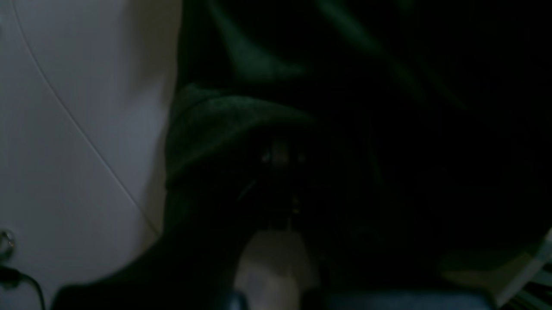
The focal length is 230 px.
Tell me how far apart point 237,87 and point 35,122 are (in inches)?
5.31

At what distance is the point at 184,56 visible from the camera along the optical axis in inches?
5.45

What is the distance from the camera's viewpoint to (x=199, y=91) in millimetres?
133

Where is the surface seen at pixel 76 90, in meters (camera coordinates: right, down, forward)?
(-0.129, -0.043, 0.147)

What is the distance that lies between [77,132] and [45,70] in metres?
0.045

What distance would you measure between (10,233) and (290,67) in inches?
8.33

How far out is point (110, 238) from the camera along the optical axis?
150mm

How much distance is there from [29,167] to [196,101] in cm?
12.3

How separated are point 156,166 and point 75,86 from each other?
7.3cm

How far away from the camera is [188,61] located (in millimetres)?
136

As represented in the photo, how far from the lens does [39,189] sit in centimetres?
15.0

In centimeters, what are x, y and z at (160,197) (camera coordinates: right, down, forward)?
(-7.6, 2.5, 14.8)

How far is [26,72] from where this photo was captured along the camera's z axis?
147mm

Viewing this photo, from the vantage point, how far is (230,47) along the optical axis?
131 mm

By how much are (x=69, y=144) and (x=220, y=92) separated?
10.6 centimetres

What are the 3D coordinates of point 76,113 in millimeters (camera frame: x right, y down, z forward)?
(-129, -28, 147)

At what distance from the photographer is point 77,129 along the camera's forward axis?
0.148 meters

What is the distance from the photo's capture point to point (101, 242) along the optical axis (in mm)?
150
